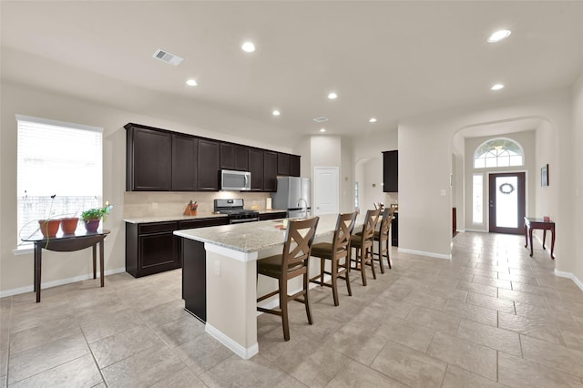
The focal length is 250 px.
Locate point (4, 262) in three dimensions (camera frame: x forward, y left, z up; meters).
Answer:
(3.16, 3.60, -0.86)

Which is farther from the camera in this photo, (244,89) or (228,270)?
(244,89)

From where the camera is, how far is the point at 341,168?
23.2 feet

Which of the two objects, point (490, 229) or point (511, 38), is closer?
point (511, 38)

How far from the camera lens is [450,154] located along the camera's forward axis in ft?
16.2

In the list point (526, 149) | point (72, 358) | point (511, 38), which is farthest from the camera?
point (526, 149)

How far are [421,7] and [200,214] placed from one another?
4510 mm

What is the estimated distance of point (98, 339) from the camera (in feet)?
7.34

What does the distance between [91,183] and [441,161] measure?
6156mm

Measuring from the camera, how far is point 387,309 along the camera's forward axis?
2.78 metres

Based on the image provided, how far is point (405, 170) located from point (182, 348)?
510cm

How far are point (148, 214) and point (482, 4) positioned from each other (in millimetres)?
5112

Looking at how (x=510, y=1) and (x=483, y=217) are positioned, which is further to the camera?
(x=483, y=217)

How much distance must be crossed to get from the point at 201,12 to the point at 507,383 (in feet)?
12.2

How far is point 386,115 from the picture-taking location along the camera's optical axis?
5.34 m

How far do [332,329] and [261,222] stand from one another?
1.63m

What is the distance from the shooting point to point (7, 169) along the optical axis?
125 inches

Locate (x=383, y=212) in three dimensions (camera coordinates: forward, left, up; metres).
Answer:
(4.10, -1.50, -0.30)

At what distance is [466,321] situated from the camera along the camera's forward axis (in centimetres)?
249

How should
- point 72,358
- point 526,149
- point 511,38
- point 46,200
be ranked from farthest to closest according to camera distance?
point 526,149 > point 46,200 > point 511,38 > point 72,358

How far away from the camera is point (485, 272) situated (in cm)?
399

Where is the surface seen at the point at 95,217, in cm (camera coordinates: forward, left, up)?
(341, 265, -31)

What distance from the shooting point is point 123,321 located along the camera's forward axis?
8.34 ft
